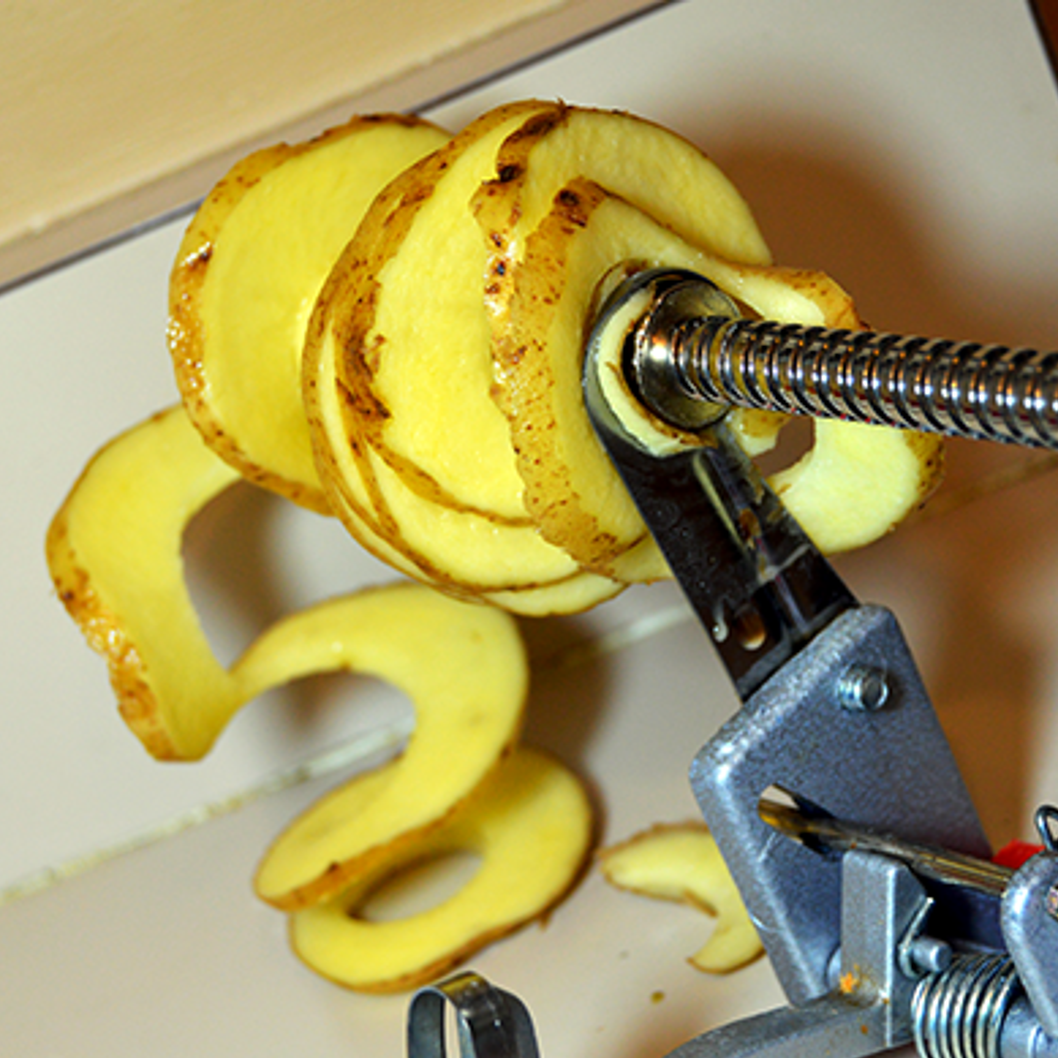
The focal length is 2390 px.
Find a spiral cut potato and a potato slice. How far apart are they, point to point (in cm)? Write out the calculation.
Spiral cut potato: pixel (439, 477), depth: about 36.7 cm
Potato slice: pixel (558, 414), depth: about 34.5 cm
Gap in the image plane: about 1.9 cm
Depth gap = 36.7 - 34.5 = 2.2 cm
Distance = sqrt(gap in the image plane^2 + depth gap^2) = sqrt(1.9^2 + 2.2^2) = 2.9 cm
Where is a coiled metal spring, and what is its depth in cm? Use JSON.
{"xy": [966, 1015], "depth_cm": 34.3}
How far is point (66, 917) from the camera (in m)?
0.484
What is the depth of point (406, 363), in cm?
36.2
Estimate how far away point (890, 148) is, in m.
0.479
